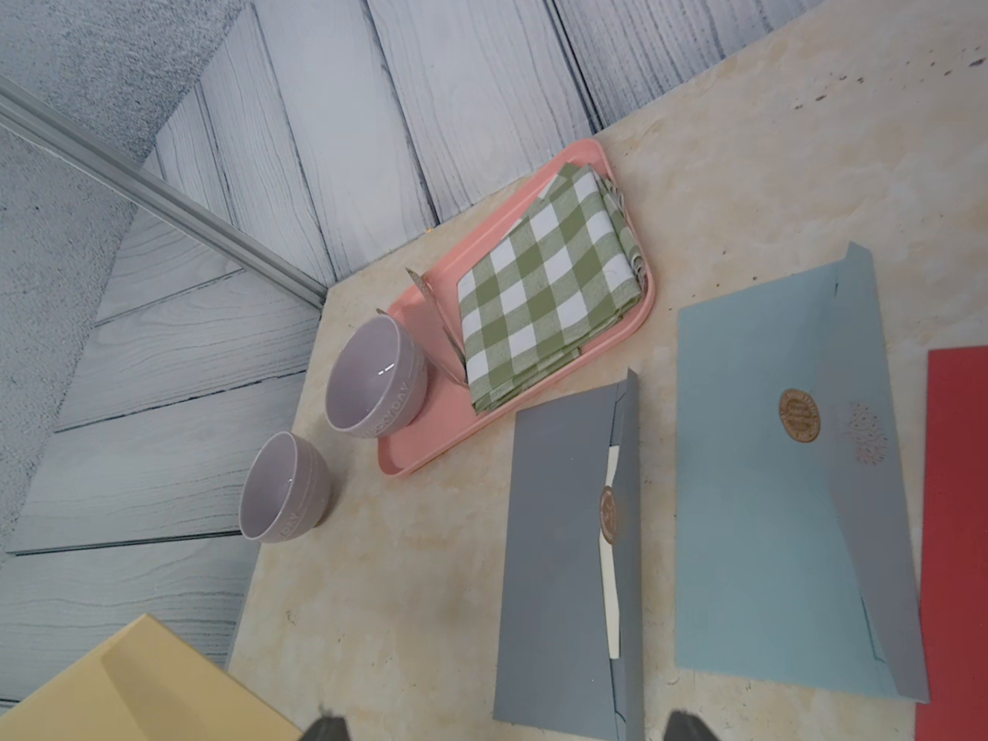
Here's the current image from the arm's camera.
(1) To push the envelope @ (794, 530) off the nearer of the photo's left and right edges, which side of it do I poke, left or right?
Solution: Left.
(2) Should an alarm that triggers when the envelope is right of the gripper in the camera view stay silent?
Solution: No.
